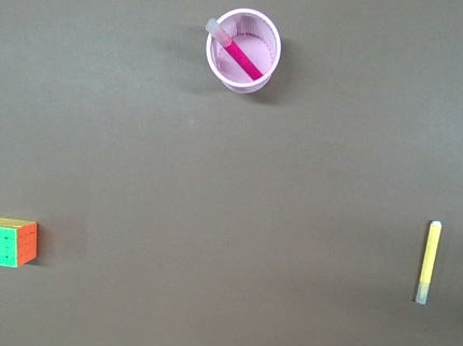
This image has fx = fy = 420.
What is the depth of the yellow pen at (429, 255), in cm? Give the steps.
Real size ≈ 13.3 cm
Opposite edges: (420, 303), (437, 220)
Apparent size = √((437 - 420)² + (303 - 220)²) = 85 px
Distance from the camera = focal length × real size / apparent size = 420 × 13.3 / 85 = 65.7 cm
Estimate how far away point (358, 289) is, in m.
0.661
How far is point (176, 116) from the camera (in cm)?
61.5
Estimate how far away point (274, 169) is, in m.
0.625
